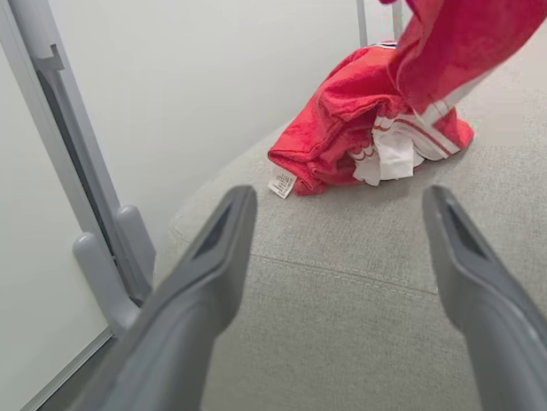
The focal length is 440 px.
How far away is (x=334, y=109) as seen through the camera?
346mm

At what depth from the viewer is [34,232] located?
63.8 centimetres

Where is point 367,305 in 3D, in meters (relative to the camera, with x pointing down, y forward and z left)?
(0.077, 0.333, -0.073)

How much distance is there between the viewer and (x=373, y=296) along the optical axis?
331mm

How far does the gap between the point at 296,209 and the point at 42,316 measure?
0.446m

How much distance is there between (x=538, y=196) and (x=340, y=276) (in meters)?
0.177

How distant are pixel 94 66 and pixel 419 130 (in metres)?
0.505

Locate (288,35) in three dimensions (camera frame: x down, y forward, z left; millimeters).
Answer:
(-426, 1066, -37)

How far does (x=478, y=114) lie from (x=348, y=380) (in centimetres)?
32.0

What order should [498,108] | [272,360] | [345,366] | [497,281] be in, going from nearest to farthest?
[497,281] < [345,366] < [272,360] < [498,108]

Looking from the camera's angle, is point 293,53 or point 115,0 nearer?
point 115,0

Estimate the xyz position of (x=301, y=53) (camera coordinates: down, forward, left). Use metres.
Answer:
(-0.404, 1.127, -0.075)

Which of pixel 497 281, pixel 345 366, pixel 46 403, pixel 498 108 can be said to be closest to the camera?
pixel 497 281

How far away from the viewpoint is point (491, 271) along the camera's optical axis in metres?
0.070

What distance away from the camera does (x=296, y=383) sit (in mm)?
400

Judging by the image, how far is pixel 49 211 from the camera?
2.135ft

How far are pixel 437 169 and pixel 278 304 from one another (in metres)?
0.190

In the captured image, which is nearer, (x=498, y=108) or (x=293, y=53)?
(x=498, y=108)

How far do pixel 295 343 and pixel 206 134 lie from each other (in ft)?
1.920

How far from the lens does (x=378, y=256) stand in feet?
1.118

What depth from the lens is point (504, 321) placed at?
62 mm

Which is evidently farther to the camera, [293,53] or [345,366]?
[293,53]

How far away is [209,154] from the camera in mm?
901
